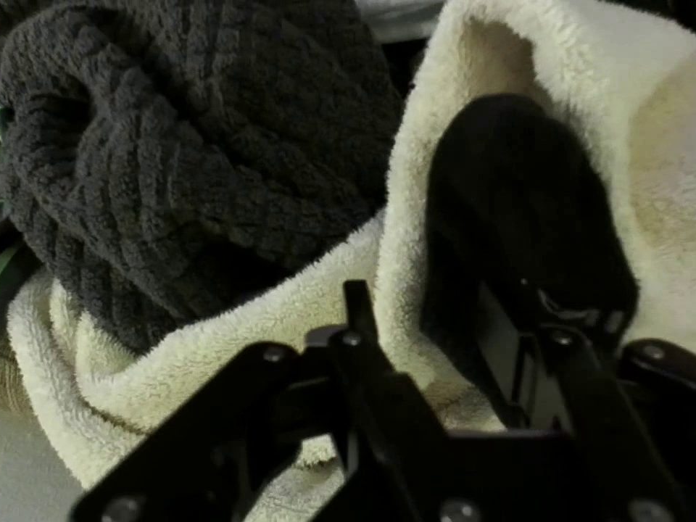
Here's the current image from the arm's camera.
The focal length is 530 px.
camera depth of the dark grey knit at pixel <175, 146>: 209 mm
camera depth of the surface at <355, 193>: 242 mm
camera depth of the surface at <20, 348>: 253 mm
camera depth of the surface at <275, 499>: 227 mm
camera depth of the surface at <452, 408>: 257 mm
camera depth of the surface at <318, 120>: 245 mm
